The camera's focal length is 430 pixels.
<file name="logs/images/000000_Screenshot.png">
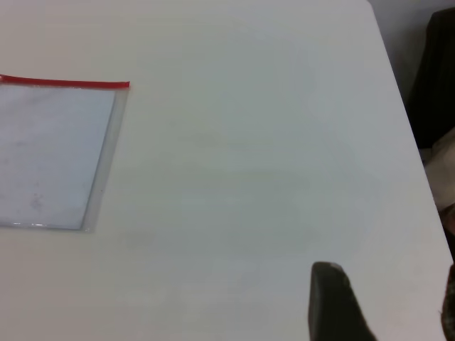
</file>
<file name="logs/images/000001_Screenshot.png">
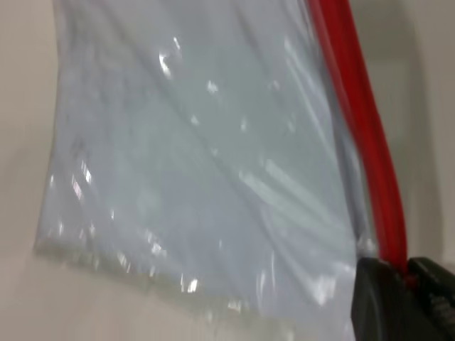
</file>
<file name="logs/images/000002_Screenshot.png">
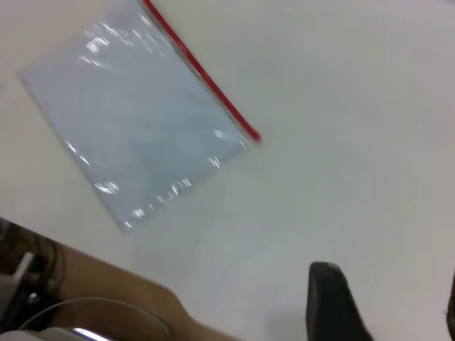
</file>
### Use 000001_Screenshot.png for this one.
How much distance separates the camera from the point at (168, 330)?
20.4cm.

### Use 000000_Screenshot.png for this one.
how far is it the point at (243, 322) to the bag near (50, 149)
32.8cm.

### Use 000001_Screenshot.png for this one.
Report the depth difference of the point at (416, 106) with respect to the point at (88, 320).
-6.2cm.

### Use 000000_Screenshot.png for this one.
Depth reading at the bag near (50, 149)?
56.5cm.

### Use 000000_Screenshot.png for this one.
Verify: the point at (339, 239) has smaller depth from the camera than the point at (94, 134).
Yes.

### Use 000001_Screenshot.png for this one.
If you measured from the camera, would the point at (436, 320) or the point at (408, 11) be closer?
The point at (436, 320).

